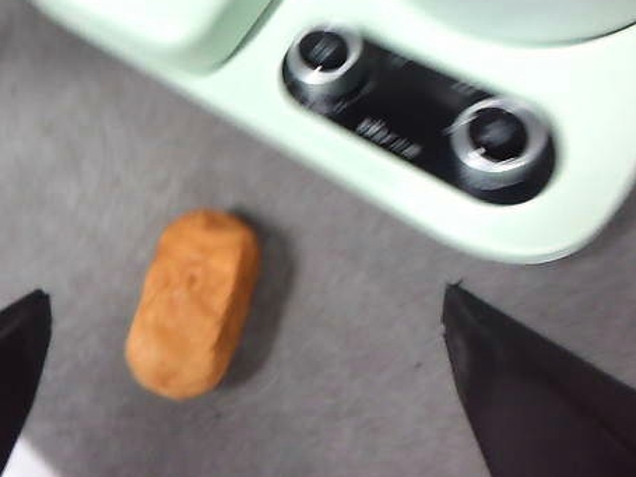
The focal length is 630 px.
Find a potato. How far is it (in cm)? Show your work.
Position in the image: (204, 265)
Endpoints: (166, 396), (221, 213)
Size in pixels = √((221 − 166)² + (396 − 213)²) = 191 px
True size ≈ 9.1 cm
Distance from the camera = focal length × true size / size in pixels = 630 × 9.1 / 191 = 30.0 cm
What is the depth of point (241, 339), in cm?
32.9
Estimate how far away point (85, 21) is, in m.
0.35
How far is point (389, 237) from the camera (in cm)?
32.7
